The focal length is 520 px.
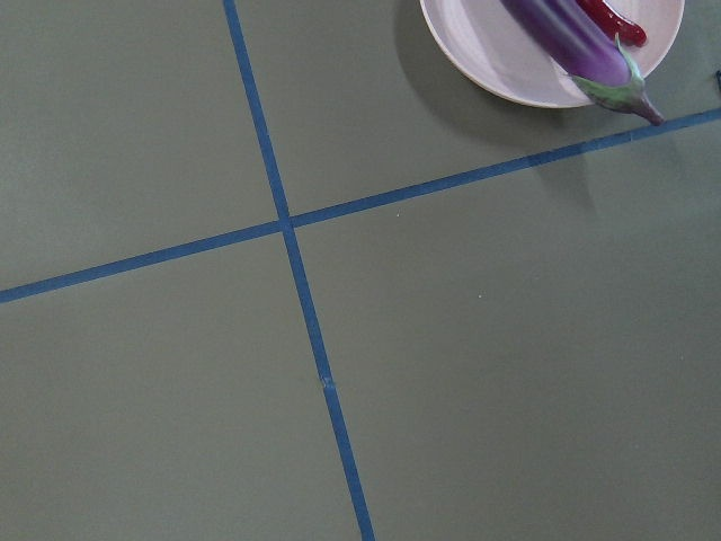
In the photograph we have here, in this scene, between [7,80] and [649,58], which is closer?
[649,58]

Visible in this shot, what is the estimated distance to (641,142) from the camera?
414 millimetres

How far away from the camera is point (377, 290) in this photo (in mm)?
411

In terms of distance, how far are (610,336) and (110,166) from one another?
417 millimetres

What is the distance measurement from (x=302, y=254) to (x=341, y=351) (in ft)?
0.270

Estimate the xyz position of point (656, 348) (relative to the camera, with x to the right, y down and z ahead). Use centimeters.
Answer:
(22.8, 5.8, 40.4)

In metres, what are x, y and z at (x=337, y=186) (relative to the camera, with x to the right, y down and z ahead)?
(-0.019, -0.069, 0.417)

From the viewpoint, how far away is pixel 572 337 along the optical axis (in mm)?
406

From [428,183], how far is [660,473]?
0.286 metres

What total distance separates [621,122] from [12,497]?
0.563m

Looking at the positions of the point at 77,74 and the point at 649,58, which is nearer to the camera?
the point at 649,58

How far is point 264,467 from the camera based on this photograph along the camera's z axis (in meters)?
0.405

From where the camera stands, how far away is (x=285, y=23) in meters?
0.426

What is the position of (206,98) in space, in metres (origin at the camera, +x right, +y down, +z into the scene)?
(-0.125, -0.141, 0.423)

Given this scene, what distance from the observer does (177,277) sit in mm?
415

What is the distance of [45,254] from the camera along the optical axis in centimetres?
41.8

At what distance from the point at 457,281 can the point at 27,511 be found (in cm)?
38.2

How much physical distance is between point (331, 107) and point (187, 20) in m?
0.139

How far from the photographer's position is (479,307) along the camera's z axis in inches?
16.10

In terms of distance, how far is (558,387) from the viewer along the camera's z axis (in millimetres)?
404
